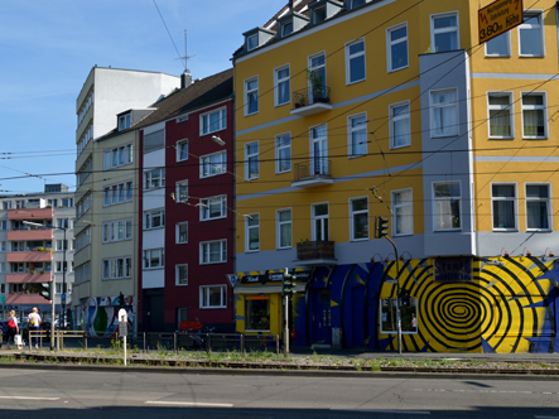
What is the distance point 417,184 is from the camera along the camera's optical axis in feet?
111

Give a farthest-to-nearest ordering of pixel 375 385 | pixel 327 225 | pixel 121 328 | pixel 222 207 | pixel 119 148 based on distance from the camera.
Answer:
pixel 119 148
pixel 222 207
pixel 327 225
pixel 121 328
pixel 375 385

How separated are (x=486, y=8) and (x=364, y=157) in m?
7.98

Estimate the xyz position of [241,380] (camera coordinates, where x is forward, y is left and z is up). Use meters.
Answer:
(18.37, 0.88, -3.96)

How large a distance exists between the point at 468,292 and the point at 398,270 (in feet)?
10.4

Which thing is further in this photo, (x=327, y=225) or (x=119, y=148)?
(x=119, y=148)

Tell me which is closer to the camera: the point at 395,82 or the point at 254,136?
the point at 395,82

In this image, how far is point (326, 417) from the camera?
1156 cm

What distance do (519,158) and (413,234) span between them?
5099 mm

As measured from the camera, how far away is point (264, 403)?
13381 mm

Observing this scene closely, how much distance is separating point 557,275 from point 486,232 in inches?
129

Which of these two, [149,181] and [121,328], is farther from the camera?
[149,181]

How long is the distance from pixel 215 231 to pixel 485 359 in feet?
70.3

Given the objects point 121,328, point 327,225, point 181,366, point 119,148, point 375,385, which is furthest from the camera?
point 119,148

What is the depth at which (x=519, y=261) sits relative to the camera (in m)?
32.3

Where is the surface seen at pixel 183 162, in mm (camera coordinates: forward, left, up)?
(48525, 5844, 2880)

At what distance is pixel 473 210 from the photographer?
32217 millimetres

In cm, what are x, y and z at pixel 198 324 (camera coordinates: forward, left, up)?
(4327, 441, -631)

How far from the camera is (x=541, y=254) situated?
107 feet

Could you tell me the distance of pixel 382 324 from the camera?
34371mm

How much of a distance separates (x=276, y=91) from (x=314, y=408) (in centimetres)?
3028

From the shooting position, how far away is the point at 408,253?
3379 centimetres

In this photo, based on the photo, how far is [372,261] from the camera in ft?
116
